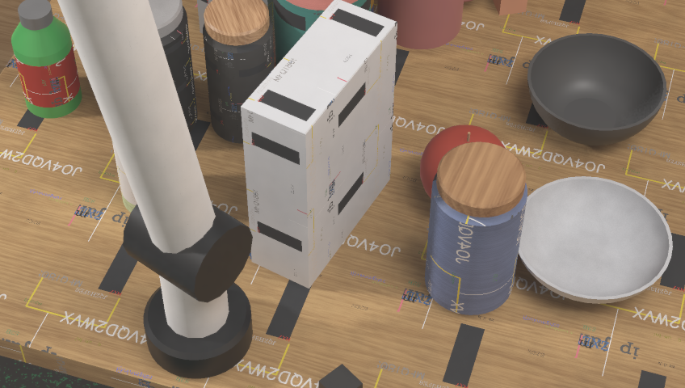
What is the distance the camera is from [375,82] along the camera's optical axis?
114.4cm

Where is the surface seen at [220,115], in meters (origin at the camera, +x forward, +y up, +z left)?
(1.284, 0.073, 0.112)

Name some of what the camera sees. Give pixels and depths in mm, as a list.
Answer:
- bowl (594, 239): 1232 mm
- box (319, 141): 1083 mm

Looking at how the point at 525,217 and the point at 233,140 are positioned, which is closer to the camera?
the point at 525,217

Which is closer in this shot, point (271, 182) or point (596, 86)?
point (271, 182)

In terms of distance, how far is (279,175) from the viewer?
3.629 feet

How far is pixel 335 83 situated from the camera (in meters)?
1.087

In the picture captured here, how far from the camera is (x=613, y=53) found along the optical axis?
1341 millimetres

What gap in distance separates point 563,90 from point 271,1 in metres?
0.295

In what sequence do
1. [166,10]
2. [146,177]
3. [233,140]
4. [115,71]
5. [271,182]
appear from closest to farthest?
[115,71]
[146,177]
[271,182]
[166,10]
[233,140]

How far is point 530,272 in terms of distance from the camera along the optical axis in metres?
1.181

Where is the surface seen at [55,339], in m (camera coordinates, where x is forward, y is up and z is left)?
(1.165, -0.122, 0.241)

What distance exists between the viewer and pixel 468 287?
114.7 centimetres

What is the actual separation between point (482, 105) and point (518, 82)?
4.9 cm

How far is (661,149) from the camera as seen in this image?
1.310 metres

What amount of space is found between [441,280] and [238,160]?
0.250 metres

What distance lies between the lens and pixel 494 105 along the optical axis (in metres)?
1.346

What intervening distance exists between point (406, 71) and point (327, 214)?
0.861 feet
